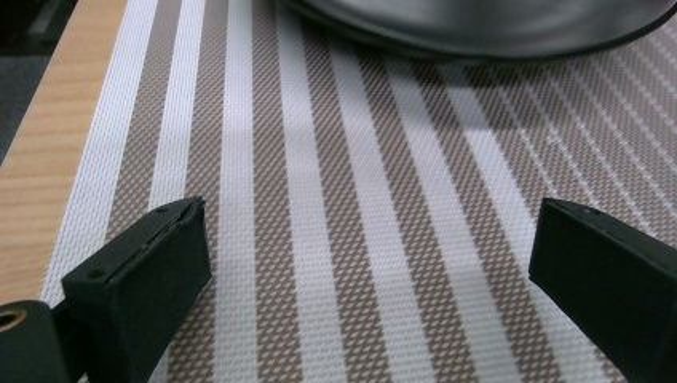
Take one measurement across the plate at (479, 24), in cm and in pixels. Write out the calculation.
Real size ≈ 11.5 cm
Edges: (337, 30), (653, 30)
Apparent size = 653 - 337 = 316 px
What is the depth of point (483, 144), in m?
0.13
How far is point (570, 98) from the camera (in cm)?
14.4
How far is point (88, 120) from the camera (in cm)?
12.8
